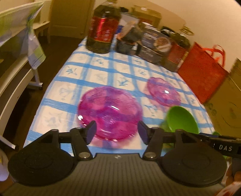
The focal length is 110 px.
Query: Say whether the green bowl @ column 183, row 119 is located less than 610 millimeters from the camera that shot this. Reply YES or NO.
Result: YES
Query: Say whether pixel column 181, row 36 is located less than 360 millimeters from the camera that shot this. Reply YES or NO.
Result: NO
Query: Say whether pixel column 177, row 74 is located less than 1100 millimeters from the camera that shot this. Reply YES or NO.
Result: YES
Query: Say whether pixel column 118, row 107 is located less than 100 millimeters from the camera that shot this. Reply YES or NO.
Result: NO
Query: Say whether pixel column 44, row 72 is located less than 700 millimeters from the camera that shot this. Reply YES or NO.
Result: NO
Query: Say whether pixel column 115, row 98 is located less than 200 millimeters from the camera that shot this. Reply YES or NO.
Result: NO
